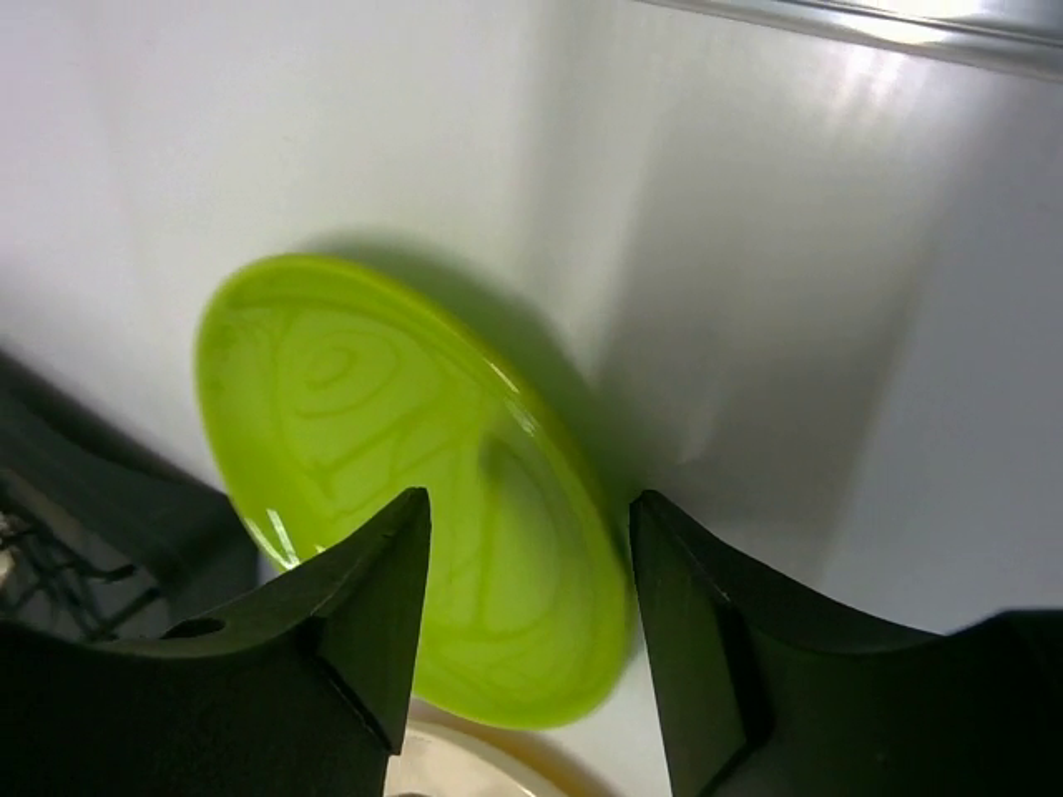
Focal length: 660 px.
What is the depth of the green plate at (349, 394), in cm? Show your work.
Actual size ~ 14.6 cm
Opposite edges: (214, 298), (618, 673)
Size in pixels = sqrt((618 - 214)**2 + (673 - 298)**2) = 551 px
Distance from the camera = focal length * actual size / size in pixels = 660 * 14.6 / 551 = 17.5 cm
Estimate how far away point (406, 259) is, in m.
0.153
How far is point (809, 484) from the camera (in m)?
0.123
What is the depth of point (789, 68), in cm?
9.4
